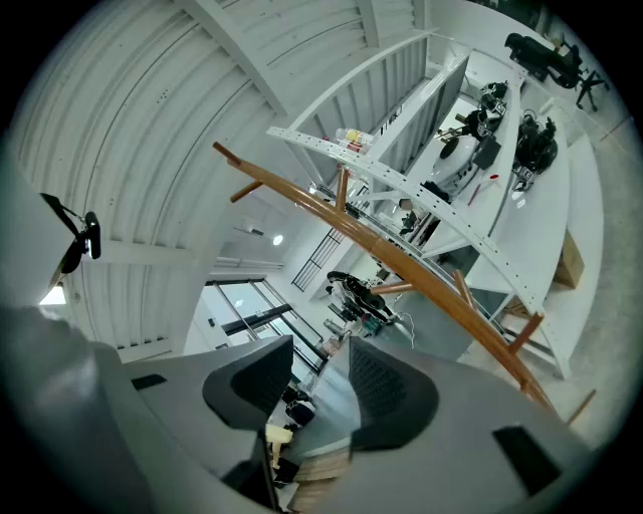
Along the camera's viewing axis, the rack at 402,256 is 0.20 m out.
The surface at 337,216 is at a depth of 0.23 m.
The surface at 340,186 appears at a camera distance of 0.25 m.
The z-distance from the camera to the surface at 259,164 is 1.52 m.
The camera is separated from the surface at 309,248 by 6.43 m.
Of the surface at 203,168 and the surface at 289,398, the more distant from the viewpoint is the surface at 289,398.
